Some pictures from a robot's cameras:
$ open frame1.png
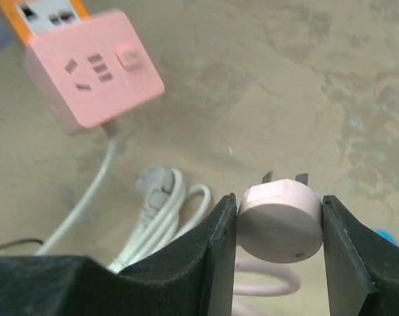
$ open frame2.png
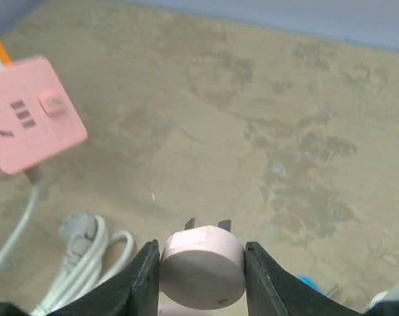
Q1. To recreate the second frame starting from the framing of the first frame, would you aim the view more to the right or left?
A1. Right.

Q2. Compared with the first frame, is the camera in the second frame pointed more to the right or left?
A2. Right.

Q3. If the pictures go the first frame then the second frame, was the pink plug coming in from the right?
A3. Yes.

